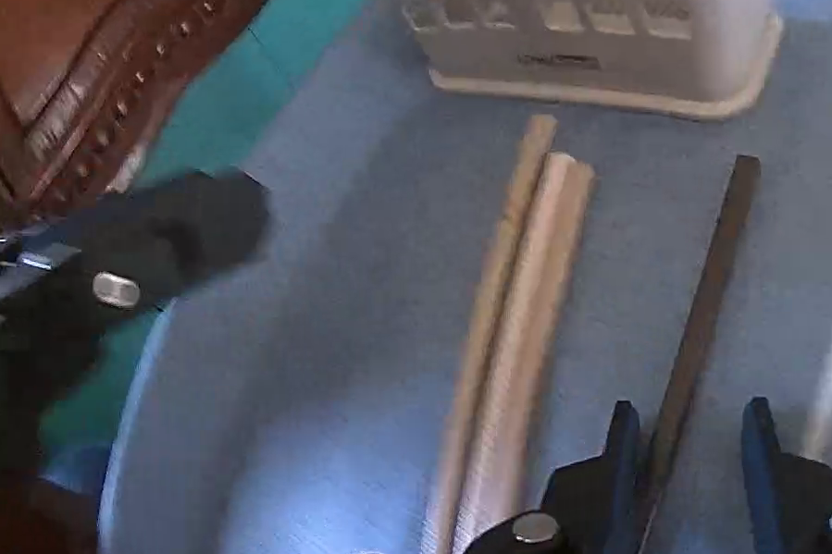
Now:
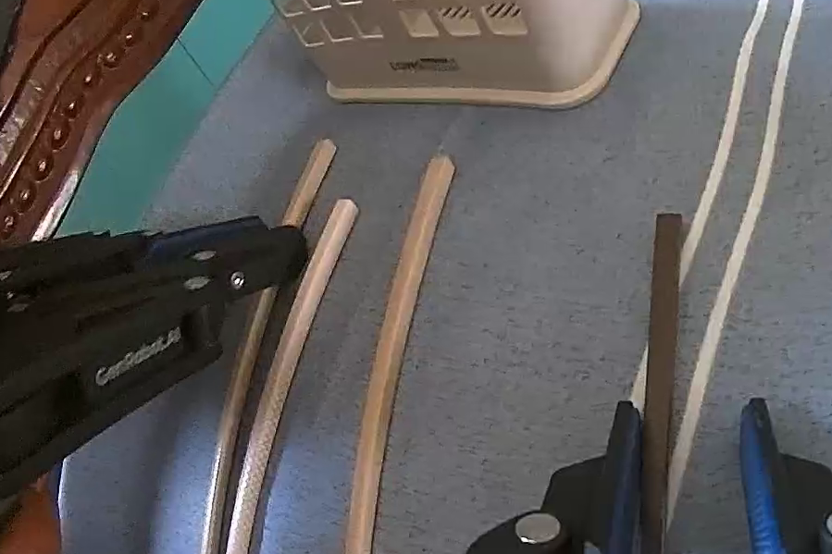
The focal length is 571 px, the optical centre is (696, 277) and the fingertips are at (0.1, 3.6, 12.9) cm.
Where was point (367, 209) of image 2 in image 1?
[494, 212]
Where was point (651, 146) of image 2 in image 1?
[811, 171]
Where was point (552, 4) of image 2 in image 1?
[720, 8]
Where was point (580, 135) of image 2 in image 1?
[736, 153]
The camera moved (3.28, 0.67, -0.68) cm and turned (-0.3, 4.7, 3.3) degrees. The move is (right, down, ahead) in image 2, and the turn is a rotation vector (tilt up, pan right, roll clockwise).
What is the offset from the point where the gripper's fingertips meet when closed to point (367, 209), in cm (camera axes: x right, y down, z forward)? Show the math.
In image 1: (494, 212)
Lens distortion: too large to triangulate
Depth by eye ≈ 16.7 cm
Right of the camera ≈ -11.0 cm
Down from the camera ≈ -2.3 cm
From the fingertips = (right, down, depth) − fingertips = (-11.0, -2.3, 16.7) − (0.1, 3.6, 12.9) = (-11.1, -5.9, 3.8) cm
Would the fingertips close on that exact spot? no
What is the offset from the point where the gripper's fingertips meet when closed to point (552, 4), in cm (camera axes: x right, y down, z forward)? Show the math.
In image 1: (720, 8)
Lens distortion: too large to triangulate
Depth by eye ≈ 15.2 cm
Right of the camera ≈ -4.3 cm
Down from the camera ≈ -8.1 cm
From the fingertips = (right, down, depth) − fingertips = (-4.3, -8.1, 15.2) − (0.1, 3.6, 12.9) = (-4.4, -11.7, 2.3) cm
Would the fingertips close on that exact spot? no
